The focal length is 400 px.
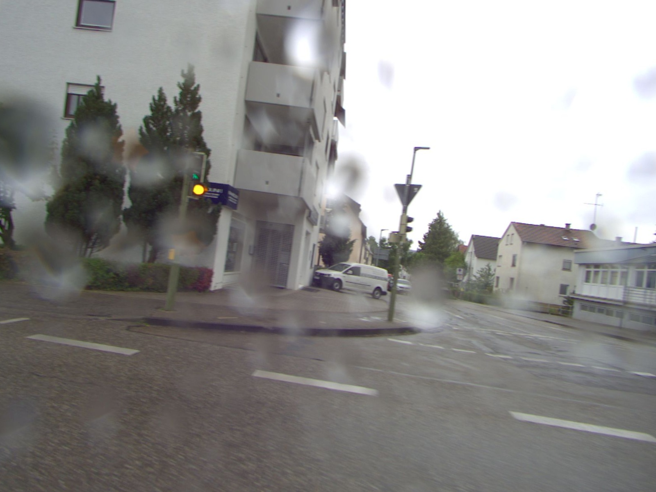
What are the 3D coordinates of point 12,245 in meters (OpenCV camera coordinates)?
(-8.31, -0.02, 10.33)

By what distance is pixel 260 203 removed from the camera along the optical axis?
16524mm

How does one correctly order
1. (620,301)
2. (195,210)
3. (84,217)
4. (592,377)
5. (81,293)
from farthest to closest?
1. (620,301)
2. (195,210)
3. (84,217)
4. (81,293)
5. (592,377)

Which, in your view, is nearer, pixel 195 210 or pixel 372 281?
pixel 195 210

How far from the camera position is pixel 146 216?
31.7 feet

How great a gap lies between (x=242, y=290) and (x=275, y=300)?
5.66 feet

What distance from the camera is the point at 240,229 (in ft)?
53.4

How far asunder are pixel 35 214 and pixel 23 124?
9.11 feet

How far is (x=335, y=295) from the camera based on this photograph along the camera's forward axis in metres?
18.1

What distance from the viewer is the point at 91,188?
343 inches

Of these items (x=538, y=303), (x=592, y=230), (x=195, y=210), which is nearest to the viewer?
(x=195, y=210)

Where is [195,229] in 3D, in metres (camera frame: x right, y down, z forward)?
(-3.39, -0.41, 10.25)

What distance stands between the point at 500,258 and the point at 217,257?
171 feet

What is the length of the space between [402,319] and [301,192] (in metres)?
5.05

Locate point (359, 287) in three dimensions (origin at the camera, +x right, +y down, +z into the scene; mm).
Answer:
(1794, 2294, 23339)

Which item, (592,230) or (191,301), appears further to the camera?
(592,230)

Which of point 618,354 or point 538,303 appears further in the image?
point 538,303

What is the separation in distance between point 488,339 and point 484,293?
45.6 m

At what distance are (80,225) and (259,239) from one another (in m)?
8.20

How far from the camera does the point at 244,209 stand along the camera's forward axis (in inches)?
575

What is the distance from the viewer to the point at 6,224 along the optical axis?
33.3 feet

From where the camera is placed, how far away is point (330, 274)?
73.4ft

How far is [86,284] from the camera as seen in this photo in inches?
341
